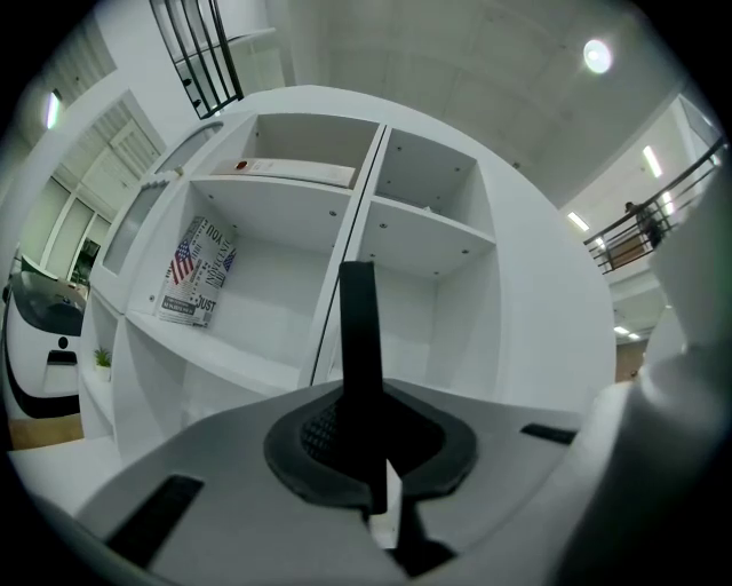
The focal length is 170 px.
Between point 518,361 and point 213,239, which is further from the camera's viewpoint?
point 518,361

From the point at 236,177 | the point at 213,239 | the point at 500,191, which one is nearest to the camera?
the point at 236,177

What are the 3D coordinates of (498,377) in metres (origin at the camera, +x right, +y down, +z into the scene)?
(0.209, 0.133, 0.219)

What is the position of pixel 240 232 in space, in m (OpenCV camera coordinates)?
(-0.392, -0.189, 0.456)

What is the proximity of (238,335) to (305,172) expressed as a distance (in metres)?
0.446

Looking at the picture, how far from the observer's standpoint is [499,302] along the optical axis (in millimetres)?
258

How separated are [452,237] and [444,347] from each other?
0.259 m

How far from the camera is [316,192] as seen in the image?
0.276m

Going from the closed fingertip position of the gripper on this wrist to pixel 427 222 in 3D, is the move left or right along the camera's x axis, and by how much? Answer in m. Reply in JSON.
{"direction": "right", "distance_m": 0.103}

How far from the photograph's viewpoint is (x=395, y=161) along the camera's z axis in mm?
459

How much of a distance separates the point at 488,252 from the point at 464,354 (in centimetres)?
21.4

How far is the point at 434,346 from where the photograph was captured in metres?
0.444

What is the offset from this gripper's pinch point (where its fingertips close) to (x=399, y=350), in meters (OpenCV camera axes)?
(0.084, 0.104, 0.344)

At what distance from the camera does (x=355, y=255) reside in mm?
241

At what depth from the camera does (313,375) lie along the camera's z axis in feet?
0.639

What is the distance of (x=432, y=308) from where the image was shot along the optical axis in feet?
1.611

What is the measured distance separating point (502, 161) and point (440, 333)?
1286mm

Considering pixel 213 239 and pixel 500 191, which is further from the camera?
pixel 500 191

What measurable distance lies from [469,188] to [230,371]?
0.660m

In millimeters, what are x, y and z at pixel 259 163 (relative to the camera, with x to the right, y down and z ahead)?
(-220, -268, 272)

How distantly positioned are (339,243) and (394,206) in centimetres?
11.8

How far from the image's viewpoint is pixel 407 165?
461 mm

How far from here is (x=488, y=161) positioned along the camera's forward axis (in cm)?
76.4

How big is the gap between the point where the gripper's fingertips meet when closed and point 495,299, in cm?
27.8

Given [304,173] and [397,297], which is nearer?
[304,173]

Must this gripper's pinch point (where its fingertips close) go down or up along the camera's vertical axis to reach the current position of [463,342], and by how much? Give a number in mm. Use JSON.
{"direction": "down", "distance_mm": 51}

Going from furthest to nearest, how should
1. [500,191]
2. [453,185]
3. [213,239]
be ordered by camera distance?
[500,191]
[453,185]
[213,239]
